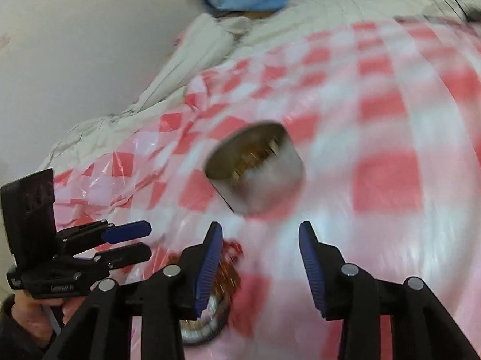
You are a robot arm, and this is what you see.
the metal tin at pixel (252, 189) depth estimate (centimetres): 20.3
the metal tin at pixel (252, 189) grasp width (centimetres): 8.5
